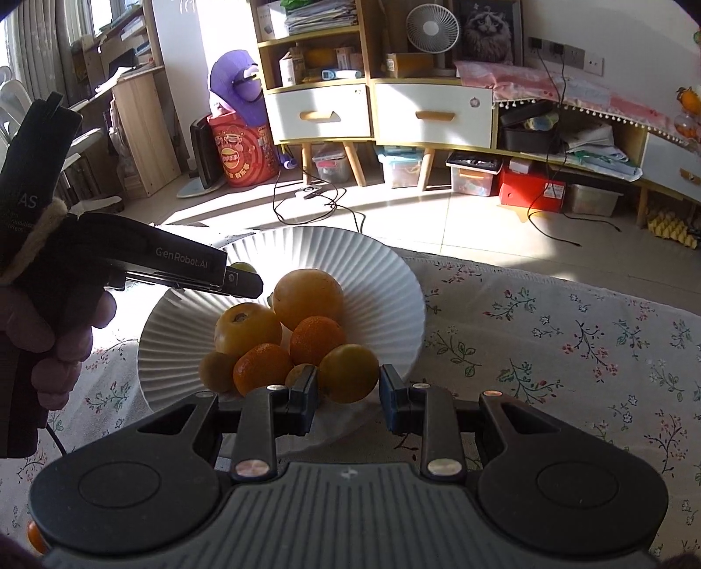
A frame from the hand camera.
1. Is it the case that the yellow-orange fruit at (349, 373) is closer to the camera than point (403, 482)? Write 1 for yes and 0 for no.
0
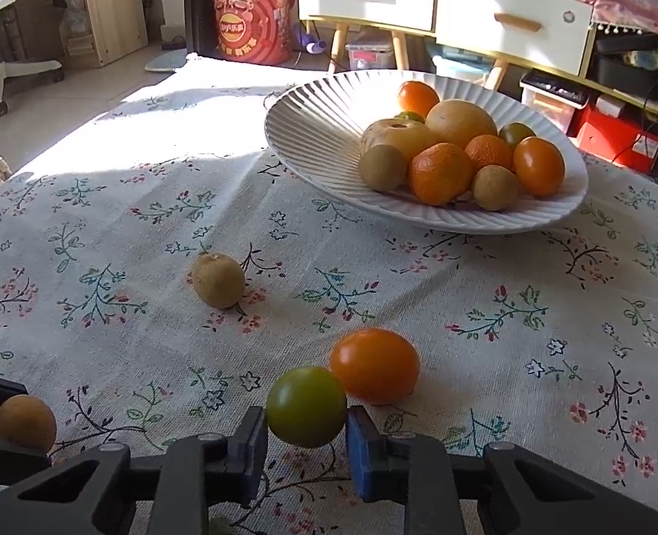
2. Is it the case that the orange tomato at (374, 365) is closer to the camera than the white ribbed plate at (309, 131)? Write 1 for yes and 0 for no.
1
